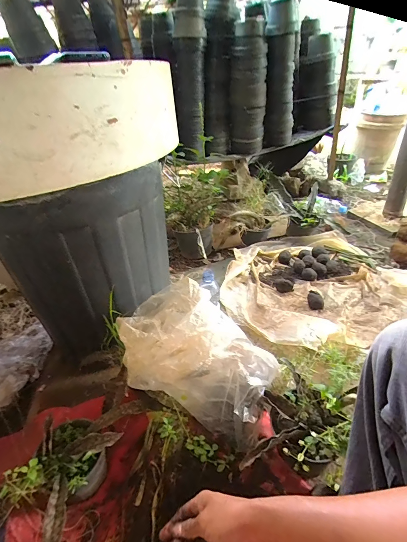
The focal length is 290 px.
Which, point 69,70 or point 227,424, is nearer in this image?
point 69,70

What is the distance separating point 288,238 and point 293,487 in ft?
3.364

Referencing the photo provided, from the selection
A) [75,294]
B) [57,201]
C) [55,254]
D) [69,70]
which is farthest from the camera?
[75,294]

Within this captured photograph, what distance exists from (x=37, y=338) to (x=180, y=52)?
116.7cm

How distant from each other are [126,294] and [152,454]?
363 mm

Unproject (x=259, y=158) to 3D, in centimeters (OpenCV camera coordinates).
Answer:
(35.1, -69.9, 183.4)

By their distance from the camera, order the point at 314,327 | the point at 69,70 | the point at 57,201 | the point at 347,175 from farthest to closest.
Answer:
the point at 347,175, the point at 314,327, the point at 57,201, the point at 69,70

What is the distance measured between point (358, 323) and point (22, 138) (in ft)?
3.150

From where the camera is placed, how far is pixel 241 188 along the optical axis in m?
1.672

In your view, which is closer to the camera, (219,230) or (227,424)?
(227,424)

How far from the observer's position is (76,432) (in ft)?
1.968

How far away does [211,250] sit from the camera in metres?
1.368

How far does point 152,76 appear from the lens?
1.741ft

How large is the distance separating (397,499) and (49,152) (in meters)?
0.592

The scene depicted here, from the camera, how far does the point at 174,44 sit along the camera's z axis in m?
1.126

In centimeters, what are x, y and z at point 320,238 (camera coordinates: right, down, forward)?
(52.1, -14.6, 130.9)

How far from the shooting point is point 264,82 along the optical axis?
1.328 metres

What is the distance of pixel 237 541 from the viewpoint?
34.7 centimetres

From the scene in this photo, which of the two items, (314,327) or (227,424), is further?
(314,327)

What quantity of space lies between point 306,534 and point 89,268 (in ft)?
1.850

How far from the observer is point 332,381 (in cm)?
55.7

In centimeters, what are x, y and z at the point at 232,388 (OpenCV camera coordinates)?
(5.9, 24.0, 60.1)

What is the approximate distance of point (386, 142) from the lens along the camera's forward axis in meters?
1.968
